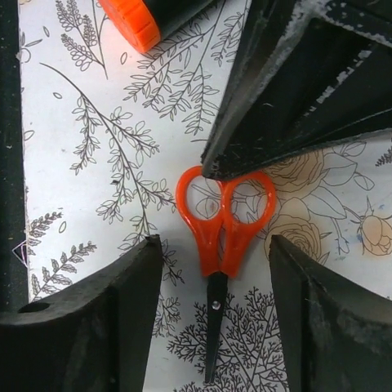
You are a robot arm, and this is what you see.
Input: Checking: how far is pixel (94, 325) from my camera right now (cm)? Leave out the unit.
Output: 7
Input: Where along the depth axis is pixel (90, 77), counting from the camera (cm)? Leave out the unit.
Output: 16
Input: Find the distance between pixel (82, 162) and the camera. In cm, please. Leave out the unit.
Output: 16
Input: Estimate the camera's range to pixel (142, 50). In cm, please. Leave out the unit.
Output: 15
Input: So how far away from us is pixel (146, 194) in this picture (cm)? Leave out the unit.
Output: 16
Input: please estimate depth for pixel (5, 28)
In cm, please. Leave out the unit.
Output: 16
